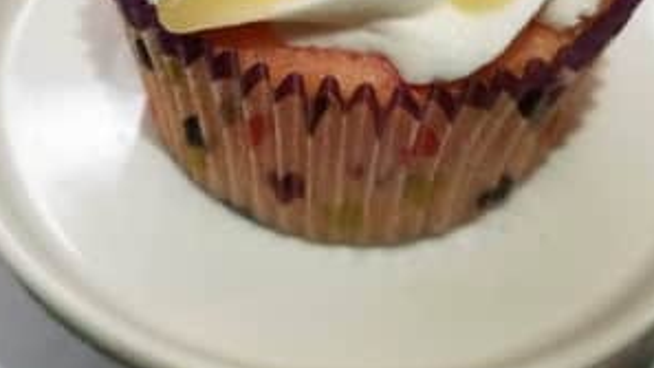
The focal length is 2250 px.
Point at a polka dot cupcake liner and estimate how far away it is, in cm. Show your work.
Position in the image: (364, 124)
Endpoints: (153, 115), (571, 128)
Apparent span = sqrt((571 - 153)^2 + (128 - 115)^2) = 418 px
Real span ≈ 5.8 cm
Depth = focal length * real span / apparent span = 2250 * 5.8 / 418 = 31.2 cm
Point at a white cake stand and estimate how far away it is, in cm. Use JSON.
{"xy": [300, 294], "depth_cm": 31.6}
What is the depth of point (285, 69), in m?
0.302
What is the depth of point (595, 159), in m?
0.331
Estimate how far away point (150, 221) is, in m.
0.324
